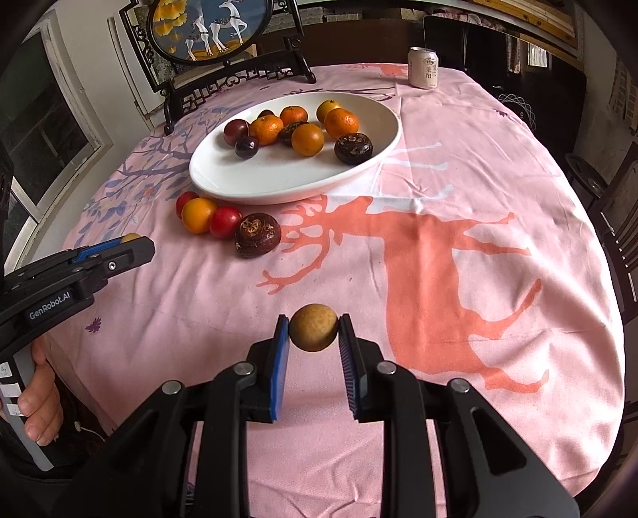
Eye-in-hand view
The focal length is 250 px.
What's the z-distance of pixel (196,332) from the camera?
17.0 centimeters

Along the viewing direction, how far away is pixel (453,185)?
20.8 centimeters

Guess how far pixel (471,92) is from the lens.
34.7 centimeters

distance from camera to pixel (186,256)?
21.7 centimeters

